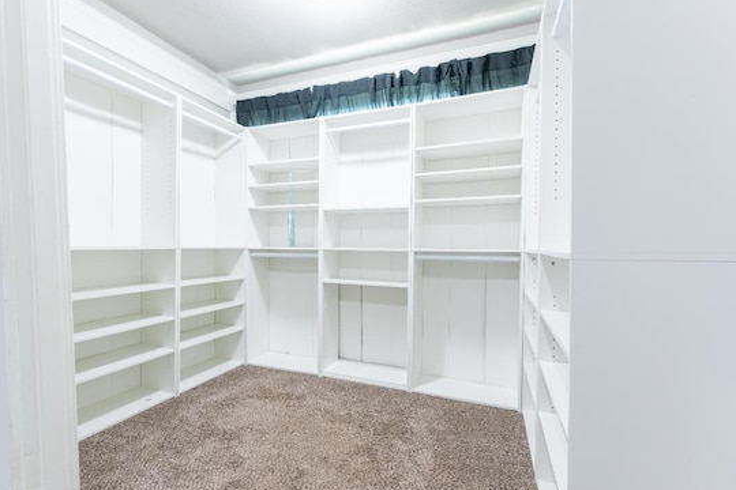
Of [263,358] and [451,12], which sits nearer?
[451,12]

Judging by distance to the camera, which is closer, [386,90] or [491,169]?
[491,169]

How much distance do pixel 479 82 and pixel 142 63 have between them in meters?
2.23

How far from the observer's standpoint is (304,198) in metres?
2.85

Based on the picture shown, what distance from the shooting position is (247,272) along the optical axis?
274 cm

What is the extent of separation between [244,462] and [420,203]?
177cm

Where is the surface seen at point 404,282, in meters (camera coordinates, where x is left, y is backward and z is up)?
(-0.26, -2.55, -0.28)

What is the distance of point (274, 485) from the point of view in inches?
53.4

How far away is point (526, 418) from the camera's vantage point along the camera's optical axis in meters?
1.94

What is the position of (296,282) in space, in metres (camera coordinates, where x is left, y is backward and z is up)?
(0.63, -2.90, -0.33)

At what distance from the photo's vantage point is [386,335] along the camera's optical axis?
105 inches

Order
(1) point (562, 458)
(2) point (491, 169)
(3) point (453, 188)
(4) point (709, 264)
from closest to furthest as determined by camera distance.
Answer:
1. (4) point (709, 264)
2. (1) point (562, 458)
3. (2) point (491, 169)
4. (3) point (453, 188)

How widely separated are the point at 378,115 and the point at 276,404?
2.06m

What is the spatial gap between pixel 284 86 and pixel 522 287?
94.9 inches

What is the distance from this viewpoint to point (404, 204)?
2.42 metres

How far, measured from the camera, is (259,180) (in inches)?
112

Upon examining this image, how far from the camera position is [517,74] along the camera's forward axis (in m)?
2.24

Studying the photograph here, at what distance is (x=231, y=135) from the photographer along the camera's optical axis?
269cm

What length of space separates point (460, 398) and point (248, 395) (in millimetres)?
1377

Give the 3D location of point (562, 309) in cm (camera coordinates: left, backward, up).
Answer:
(-79, -145, -27)

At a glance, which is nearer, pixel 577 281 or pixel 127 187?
pixel 577 281

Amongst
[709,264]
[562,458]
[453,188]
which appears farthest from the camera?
[453,188]

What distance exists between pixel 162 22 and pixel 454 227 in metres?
2.37
